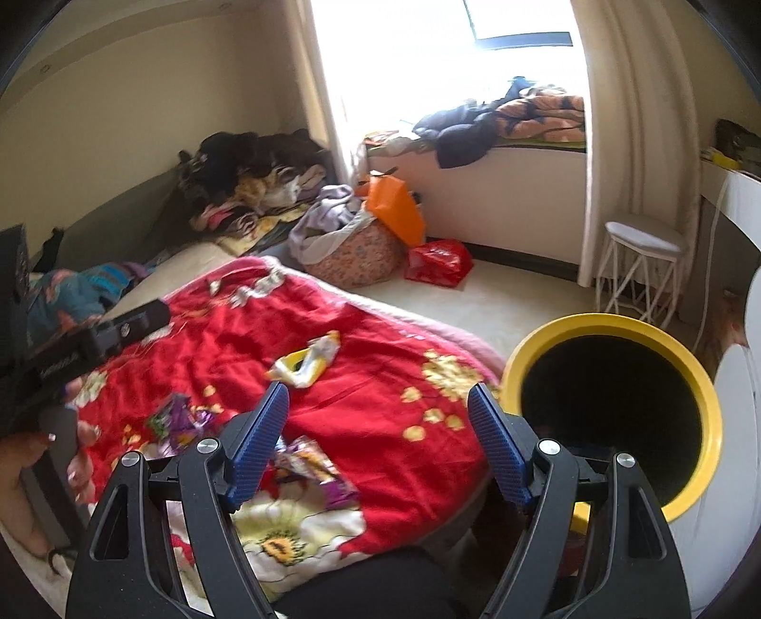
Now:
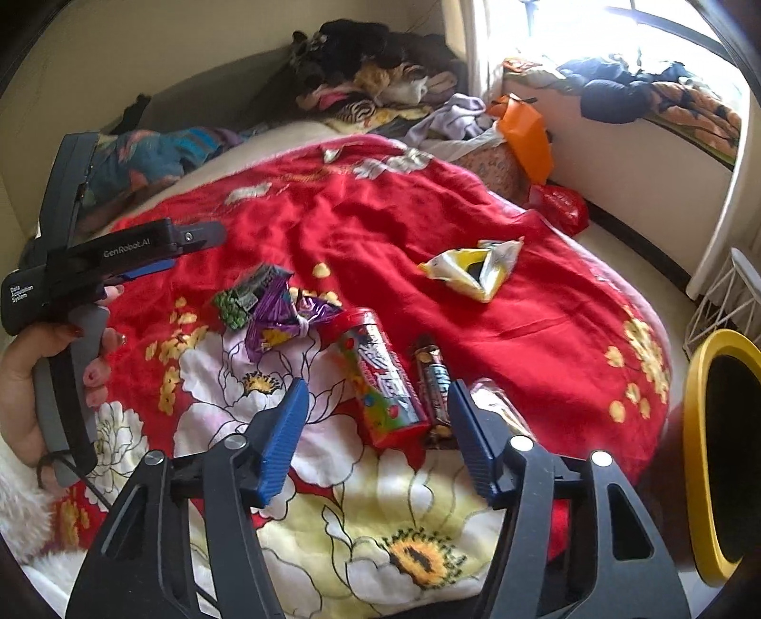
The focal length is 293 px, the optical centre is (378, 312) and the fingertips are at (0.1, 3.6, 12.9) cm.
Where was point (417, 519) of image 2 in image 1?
[275, 525]
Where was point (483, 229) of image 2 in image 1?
[311, 331]
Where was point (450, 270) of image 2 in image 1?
[280, 372]
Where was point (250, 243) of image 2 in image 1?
[163, 379]
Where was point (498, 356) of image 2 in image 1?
[311, 421]
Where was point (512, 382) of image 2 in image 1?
[320, 435]
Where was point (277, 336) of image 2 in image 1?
[186, 438]
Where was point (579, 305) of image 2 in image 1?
[382, 366]
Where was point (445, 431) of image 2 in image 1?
[284, 472]
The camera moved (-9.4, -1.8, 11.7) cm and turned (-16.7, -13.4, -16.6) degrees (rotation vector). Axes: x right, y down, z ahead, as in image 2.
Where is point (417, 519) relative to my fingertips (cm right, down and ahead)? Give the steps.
Same point in image 1: (275, 525)
Lens distortion: too large to triangulate
Depth ≈ 12.3 cm
Right of the camera ≈ 2.0 cm
Down from the camera ≈ 10.7 cm
From the fingertips = (right, down, depth) - fingertips = (2.0, 10.7, 12.3) - (0.1, 3.6, 12.9) = (1.9, 7.1, -0.6) cm
If I closed now, would that point be between the fingertips? no
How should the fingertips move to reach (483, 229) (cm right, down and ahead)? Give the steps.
Same point in image 1: (311, 331)
Lens distortion: too large to triangulate
Depth ≈ 27.6 cm
Right of the camera ≈ 10.7 cm
Down from the camera ≈ -8.5 cm
From the fingertips = (right, down, depth) - fingertips = (10.7, -8.5, 27.6) - (0.1, 3.6, 12.9) = (10.6, -12.1, 14.7) cm
If I closed now, would that point be between the fingertips? no
